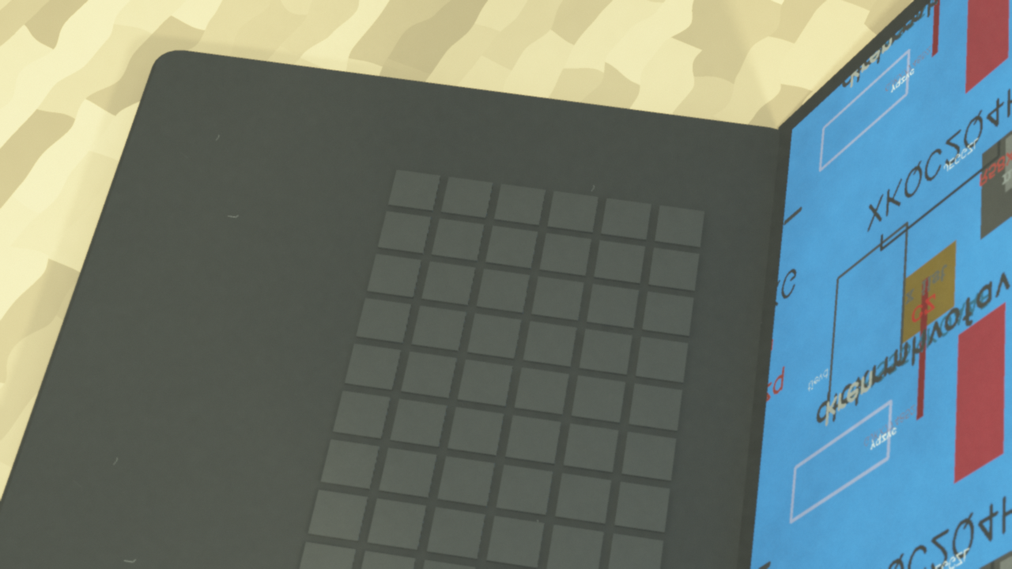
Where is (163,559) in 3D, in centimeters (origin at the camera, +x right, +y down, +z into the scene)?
(-10.7, 8.6, 61.6)

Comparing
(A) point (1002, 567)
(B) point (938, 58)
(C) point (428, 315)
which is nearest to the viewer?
(A) point (1002, 567)

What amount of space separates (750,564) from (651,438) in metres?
0.06

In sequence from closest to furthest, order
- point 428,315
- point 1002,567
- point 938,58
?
point 1002,567
point 938,58
point 428,315

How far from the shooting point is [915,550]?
0.53 metres

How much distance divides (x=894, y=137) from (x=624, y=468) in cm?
13.8

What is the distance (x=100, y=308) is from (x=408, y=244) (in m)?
0.11

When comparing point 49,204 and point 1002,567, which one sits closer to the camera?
point 1002,567

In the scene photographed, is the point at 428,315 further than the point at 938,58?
Yes

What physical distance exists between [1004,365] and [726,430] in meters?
0.14

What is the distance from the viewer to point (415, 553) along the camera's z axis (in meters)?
0.62

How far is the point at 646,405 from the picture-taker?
2.137 feet

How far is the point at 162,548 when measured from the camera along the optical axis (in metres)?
0.62

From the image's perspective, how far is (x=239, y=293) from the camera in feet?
2.22

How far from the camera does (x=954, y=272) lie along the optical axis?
56.6 centimetres

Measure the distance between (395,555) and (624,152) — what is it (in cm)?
18.2

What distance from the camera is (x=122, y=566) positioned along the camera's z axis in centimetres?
61.5

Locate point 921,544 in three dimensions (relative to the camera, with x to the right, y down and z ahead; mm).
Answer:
(111, 69, 526)

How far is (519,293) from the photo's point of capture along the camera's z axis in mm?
677

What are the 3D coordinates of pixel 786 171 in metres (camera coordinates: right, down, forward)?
(0.100, -0.040, 0.703)

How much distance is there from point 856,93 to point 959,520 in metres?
0.20

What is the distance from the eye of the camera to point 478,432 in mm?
644
